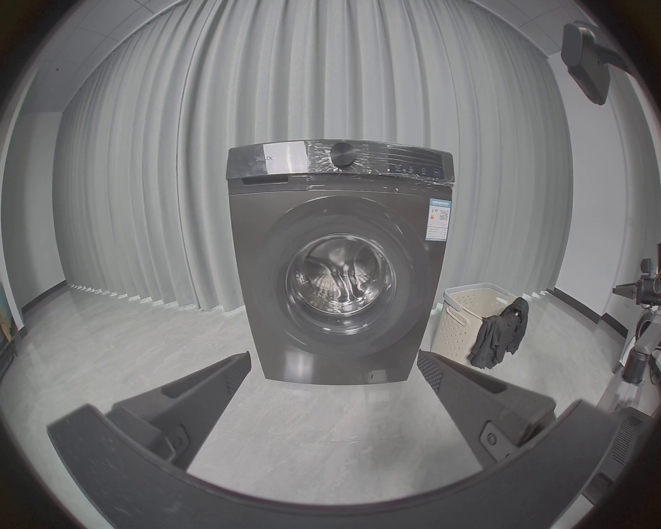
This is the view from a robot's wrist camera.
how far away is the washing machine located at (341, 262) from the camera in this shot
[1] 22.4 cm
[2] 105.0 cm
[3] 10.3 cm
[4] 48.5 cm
[4]
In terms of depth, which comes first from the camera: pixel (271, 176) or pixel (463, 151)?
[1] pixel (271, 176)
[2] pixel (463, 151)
[1]
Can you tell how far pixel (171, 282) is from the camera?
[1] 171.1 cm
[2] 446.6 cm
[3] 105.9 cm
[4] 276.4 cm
[3]
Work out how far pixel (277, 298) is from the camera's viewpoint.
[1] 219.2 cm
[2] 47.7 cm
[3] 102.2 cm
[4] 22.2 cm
[2]
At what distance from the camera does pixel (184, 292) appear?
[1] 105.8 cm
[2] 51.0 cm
[1]
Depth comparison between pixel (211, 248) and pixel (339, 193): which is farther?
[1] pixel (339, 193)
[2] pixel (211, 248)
[2]
